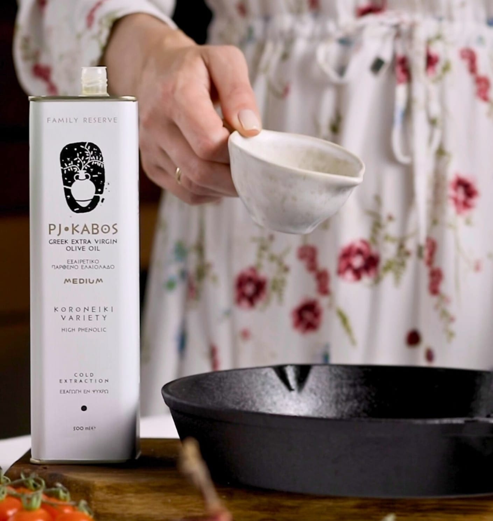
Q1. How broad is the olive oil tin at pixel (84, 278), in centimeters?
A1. 6 centimeters

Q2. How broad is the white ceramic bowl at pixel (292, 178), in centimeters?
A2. 8 centimeters

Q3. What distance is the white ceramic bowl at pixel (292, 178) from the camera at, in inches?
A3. 31 inches

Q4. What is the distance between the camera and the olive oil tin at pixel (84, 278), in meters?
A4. 0.82 meters

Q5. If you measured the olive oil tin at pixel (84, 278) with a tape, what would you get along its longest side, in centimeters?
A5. 22 centimeters

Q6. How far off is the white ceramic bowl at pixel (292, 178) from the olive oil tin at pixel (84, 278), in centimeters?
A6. 14 centimeters

